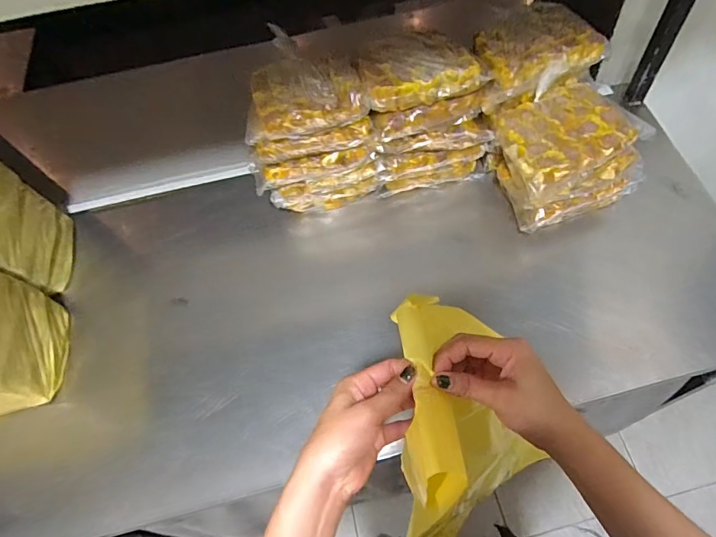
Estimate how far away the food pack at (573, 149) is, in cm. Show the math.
Edge pixels: (506, 163), (625, 111)
True size: about 17.0 cm
Apparent size = sqrt((625 - 506)^2 + (163 - 111)^2) = 130 px
Focal length: about 440 px
Depth = focal length * true size / apparent size = 440 * 17.0 / 130 = 57.5 cm
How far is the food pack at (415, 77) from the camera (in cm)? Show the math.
Edge pixels: (363, 87), (478, 58)
True size: about 15.5 cm
Apparent size = sqrt((478 - 363)^2 + (87 - 58)^2) = 119 px
Depth = focal length * true size / apparent size = 440 * 15.5 / 119 = 57.3 cm
